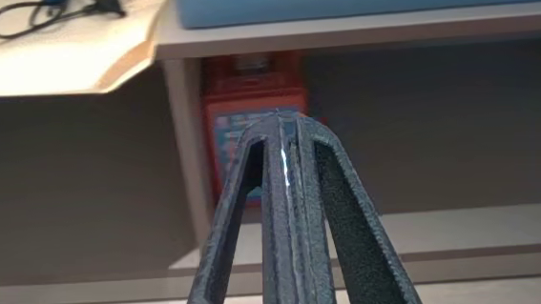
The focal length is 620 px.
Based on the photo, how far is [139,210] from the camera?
36.21 inches

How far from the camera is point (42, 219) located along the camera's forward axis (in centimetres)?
91.5

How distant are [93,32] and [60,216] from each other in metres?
0.39

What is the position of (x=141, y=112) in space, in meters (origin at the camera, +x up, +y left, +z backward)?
(0.069, 0.225, -1.078)

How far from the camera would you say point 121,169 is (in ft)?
3.23

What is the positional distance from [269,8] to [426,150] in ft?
1.53

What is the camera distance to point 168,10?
0.65 meters

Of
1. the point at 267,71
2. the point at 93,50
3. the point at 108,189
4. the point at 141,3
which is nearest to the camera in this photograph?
the point at 93,50

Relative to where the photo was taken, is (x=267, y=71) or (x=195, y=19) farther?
(x=267, y=71)

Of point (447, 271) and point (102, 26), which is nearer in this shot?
point (102, 26)

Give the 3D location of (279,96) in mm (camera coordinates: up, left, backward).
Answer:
(71, -11, -798)

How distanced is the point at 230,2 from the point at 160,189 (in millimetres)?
415

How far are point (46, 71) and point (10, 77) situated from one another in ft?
0.11

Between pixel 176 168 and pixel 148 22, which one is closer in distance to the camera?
pixel 148 22

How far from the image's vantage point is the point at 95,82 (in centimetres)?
55.7

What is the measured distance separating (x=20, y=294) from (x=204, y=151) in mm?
343

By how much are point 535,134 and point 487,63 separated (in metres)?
0.19

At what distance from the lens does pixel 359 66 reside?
1.16 m

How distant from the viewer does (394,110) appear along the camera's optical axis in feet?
3.48

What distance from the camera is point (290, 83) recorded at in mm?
822

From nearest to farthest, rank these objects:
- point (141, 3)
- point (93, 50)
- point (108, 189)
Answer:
1. point (93, 50)
2. point (141, 3)
3. point (108, 189)

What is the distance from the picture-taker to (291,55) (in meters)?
0.87

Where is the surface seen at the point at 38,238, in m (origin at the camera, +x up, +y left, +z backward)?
(-0.126, 0.339, -0.889)
